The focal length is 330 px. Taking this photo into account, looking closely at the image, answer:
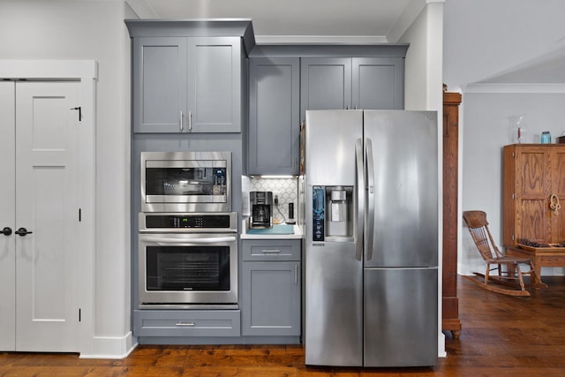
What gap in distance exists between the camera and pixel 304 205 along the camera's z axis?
2564mm

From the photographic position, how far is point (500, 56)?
3932 millimetres

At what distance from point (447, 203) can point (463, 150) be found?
2.69 meters

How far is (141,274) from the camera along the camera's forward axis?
8.90 ft

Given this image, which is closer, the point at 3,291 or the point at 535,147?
the point at 3,291

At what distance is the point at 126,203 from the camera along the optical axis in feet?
8.71

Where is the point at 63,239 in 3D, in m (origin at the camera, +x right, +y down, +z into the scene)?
(-1.72, 0.40, 2.63)

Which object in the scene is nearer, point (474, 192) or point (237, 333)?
point (237, 333)

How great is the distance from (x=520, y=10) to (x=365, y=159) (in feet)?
6.67

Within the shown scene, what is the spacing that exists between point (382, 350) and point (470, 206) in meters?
3.63

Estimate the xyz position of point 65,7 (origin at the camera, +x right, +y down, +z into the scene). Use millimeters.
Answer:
(-1676, -1399, 2586)

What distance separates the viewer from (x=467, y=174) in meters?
5.15

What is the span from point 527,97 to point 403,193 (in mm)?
4273

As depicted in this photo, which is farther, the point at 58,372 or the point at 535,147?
the point at 535,147

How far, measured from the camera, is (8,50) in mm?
2582

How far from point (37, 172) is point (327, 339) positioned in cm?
256

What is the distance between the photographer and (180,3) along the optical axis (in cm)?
288

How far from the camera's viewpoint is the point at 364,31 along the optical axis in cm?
334

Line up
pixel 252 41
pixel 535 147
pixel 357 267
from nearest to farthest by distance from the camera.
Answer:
pixel 357 267 < pixel 252 41 < pixel 535 147

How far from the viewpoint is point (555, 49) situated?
374 centimetres

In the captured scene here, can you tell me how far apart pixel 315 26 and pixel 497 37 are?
6.15 ft

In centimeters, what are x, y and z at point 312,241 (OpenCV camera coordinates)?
(22, 38, 243)

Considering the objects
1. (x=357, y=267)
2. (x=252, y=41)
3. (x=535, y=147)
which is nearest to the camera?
(x=357, y=267)
